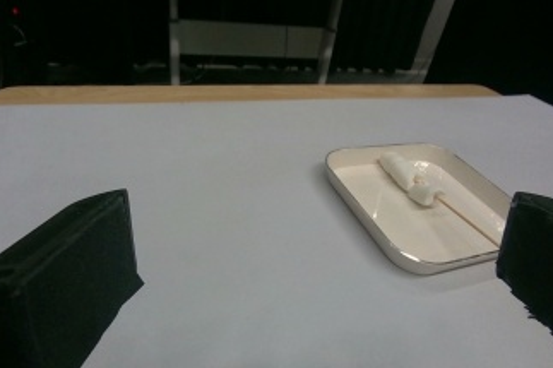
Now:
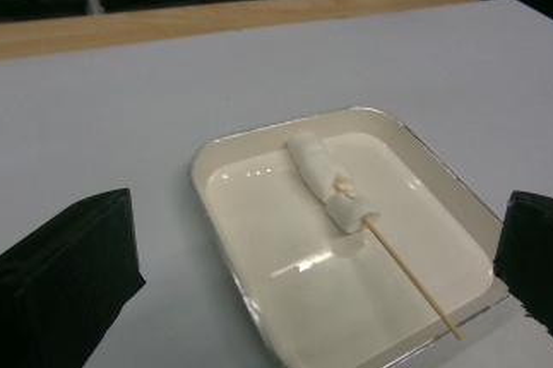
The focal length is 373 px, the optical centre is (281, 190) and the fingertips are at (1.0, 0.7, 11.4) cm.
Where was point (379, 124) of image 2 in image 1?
[437, 155]
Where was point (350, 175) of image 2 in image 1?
[423, 175]
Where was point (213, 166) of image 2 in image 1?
[336, 166]
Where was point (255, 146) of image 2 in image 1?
[359, 158]
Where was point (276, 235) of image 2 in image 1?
[378, 204]
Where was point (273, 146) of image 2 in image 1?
[369, 160]
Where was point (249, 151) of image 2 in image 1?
[355, 161]
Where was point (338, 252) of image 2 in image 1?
[418, 217]
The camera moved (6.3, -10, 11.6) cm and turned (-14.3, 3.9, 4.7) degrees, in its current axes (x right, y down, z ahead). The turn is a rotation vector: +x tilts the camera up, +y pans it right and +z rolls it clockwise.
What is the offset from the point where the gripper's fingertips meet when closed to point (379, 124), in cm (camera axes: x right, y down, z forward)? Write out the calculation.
Same point in image 1: (437, 155)
Lens distortion: small
Without the rotation = (437, 155) rotated by (14.3, -3.9, -4.7) degrees = (409, 47)
Parallax in y = 47 - 124 = -77 px
Pixels from centre = 47 - 190 = -143 px
Depth = (focal length * move down - pixels from centre * move ahead) / parallax = (373 * (-10) - (-143) * 11.6) / (-77) = (-3730 - (-1658.8)) / (-77) = -2071.2 / (-77) = 26.9 cm
Right of the camera = (x - centre x) * depth / focal length = (379 - 281) * 26.9 / 373 = 7.1 cm
Down from the camera = (y - centre y) * depth / focal length = (124 - 190) * 26.9 / 373 = -4.8 cm
Offset = (right, down, depth) - fingertips = (7.1, -4.8, 26.9) - (1.0, 0.7, 11.4) = (6.1, -5.5, 15.5) cm
Would closing now pinch that exact spot? no
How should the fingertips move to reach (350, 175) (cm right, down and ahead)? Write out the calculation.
Same point in image 1: (423, 175)
Lens distortion: small
Without the rotation = (423, 175) rotated by (14.3, -3.9, -4.7) degrees = (395, 69)
Parallax in y = 69 - 175 = -106 px
Pixels from centre = 69 - 190 = -121 px
Depth = (focal length * move down - pixels from centre * move ahead) / parallax = (373 * (-10) - (-121) * 11.6) / (-106) = (-3730 - (-1403.6)) / (-106) = -2326.4 / (-106) = 21.9 cm
Right of the camera = (x - centre x) * depth / focal length = (350 - 281) * 21.9 / 373 = 4.1 cm
Down from the camera = (y - centre y) * depth / focal length = (175 - 190) * 21.9 / 373 = -0.9 cm
Offset = (right, down, depth) - fingertips = (4.1, -0.9, 21.9) - (1.0, 0.7, 11.4) = (3.1, -1.6, 10.5) cm
Would closing now pinch that exact spot? no
